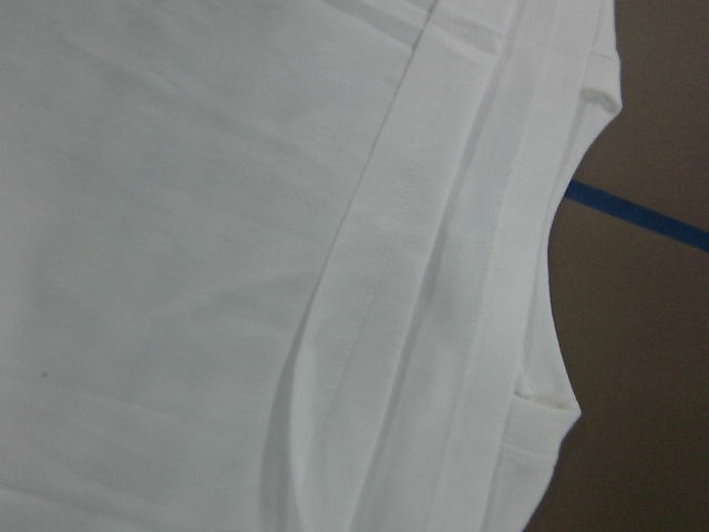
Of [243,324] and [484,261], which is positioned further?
[484,261]

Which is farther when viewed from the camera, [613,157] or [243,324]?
[613,157]

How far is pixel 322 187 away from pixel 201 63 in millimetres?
72

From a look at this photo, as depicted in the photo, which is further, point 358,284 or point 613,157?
point 613,157

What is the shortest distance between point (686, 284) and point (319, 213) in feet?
0.599

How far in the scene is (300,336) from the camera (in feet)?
0.690

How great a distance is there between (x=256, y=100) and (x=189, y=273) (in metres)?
0.077

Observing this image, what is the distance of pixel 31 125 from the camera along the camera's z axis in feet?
0.650

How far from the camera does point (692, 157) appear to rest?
10.15 inches

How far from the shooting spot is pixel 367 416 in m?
0.212

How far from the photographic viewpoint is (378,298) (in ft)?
0.712

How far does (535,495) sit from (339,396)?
0.098 meters

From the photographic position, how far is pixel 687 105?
261 millimetres

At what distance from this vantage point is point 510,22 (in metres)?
0.246

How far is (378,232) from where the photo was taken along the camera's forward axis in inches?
8.65

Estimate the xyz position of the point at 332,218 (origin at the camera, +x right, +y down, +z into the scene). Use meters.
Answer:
(-0.010, -0.019, 0.217)

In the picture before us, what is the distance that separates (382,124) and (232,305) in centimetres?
10.2

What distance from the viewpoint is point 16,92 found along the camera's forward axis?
19.8 centimetres

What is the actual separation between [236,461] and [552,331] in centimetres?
14.8

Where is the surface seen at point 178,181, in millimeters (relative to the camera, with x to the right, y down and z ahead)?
(-71, -34, 207)

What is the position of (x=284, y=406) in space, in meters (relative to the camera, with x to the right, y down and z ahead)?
(-0.029, 0.057, 0.207)
